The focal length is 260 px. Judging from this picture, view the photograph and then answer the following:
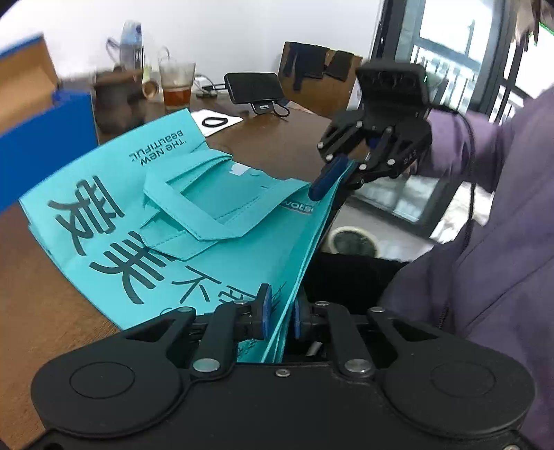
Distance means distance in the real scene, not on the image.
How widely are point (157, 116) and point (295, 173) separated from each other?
0.348 metres

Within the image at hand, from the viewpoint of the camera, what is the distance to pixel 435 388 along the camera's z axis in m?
0.044

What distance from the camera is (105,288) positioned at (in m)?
0.168

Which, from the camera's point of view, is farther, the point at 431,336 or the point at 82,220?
the point at 82,220

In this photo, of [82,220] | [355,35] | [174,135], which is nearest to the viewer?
[82,220]

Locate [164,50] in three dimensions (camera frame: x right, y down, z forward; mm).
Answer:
(-403, -621, 672)

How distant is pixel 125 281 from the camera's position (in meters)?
0.177

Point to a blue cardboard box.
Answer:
[45,135]

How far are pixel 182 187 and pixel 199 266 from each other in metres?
0.100

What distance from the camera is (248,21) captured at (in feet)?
2.932

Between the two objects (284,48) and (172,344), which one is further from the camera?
(284,48)

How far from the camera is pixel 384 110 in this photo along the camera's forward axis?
0.730 ft

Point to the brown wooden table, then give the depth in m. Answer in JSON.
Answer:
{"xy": [284, 138], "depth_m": 0.460}

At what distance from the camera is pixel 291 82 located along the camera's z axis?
1.157 m

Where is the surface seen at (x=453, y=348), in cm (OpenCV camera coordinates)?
(5.1, 3.5, 5.7)

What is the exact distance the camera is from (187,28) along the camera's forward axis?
68.6cm

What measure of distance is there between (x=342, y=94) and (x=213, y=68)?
627 millimetres

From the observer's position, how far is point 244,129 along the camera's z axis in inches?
18.33

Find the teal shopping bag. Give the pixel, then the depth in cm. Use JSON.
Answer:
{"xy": [194, 239], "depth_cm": 22.3}

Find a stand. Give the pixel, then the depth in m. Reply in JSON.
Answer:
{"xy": [263, 107], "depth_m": 0.557}

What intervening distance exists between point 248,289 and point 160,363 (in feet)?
0.459
